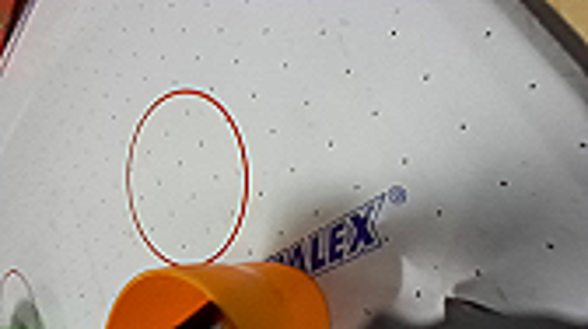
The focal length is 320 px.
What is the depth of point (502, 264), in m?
0.120
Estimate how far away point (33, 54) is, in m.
0.358
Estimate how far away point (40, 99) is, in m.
0.349
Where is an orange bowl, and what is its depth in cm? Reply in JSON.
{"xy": [218, 295], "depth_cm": 11.1}
